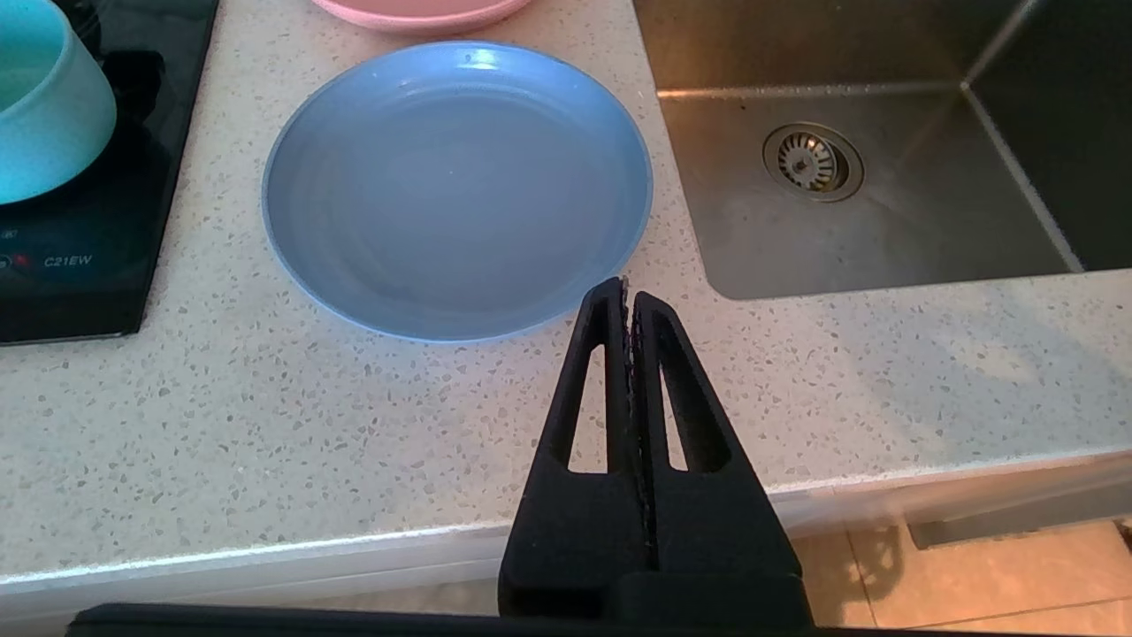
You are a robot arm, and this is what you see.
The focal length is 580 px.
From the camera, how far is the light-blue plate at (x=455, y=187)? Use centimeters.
It's about 31.1 centimeters away.

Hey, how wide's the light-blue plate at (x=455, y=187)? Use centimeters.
Close to 19.2 centimeters.

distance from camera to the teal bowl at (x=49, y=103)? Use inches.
Looks like 10.4 inches.

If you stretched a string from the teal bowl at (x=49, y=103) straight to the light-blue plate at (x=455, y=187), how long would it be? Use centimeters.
They're about 18.7 centimeters apart.

